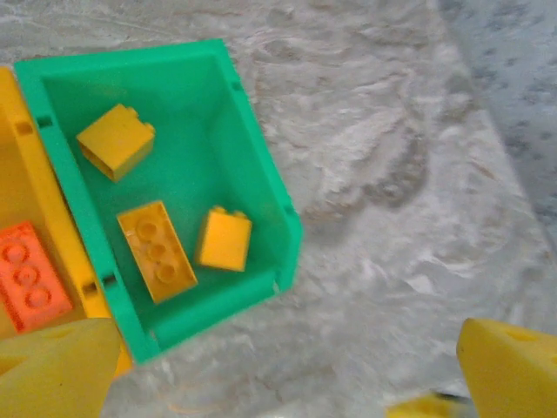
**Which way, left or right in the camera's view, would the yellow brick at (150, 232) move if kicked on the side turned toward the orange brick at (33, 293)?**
right

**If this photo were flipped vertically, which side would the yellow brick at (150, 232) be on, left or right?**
left

